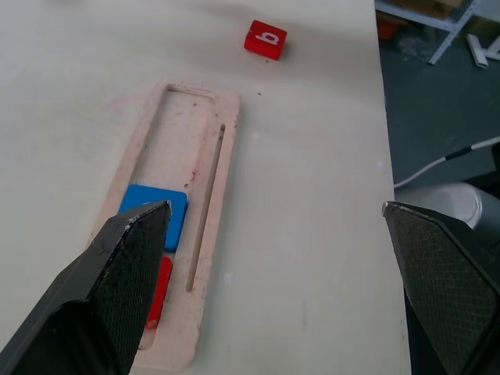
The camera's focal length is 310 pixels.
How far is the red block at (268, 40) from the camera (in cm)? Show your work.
Real size ≈ 3.0 cm
Edge pixels: (248, 33), (283, 46)
Size in pixels = √((283 − 248)² + (46 − 33)²) = 37 px
Depth = focal length × real size / size in pixels = 310 × 3.0 / 37 = 25.1 cm
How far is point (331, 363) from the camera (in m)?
0.145
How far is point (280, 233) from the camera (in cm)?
17.4
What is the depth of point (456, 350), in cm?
6.6
